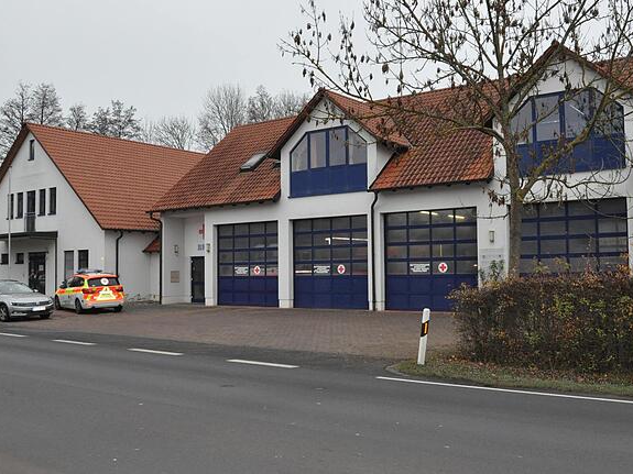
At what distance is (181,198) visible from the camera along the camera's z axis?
31339mm

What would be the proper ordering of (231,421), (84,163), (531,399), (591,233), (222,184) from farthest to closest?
(84,163) > (222,184) > (591,233) > (531,399) > (231,421)

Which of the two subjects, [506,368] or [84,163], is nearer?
[506,368]

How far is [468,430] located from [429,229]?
1705 cm

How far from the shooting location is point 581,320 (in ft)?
37.8

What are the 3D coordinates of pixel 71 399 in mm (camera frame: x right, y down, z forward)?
(-3082, 2046, 9266)

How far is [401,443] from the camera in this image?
6862 millimetres

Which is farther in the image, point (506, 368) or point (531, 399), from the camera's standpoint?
point (506, 368)

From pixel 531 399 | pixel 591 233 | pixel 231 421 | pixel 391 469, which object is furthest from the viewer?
pixel 591 233

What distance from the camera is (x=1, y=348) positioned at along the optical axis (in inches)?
623

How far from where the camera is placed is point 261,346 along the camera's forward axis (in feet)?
52.7

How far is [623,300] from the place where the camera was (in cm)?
1110

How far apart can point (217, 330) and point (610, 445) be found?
14.3 m

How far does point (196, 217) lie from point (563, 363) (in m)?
23.0

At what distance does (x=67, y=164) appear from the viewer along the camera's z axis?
36059mm

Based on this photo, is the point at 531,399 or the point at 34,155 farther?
the point at 34,155

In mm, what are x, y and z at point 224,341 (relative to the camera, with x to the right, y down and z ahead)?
(-2182, 2468, 17353)

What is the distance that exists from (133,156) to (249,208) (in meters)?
13.9

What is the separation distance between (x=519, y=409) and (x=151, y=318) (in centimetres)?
1817

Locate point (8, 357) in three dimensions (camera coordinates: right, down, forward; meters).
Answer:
(-5.79, 2.27, 13.88)

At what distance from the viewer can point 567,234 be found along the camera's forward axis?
21.4m

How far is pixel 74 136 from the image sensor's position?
3851cm

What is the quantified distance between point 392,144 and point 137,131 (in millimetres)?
40412
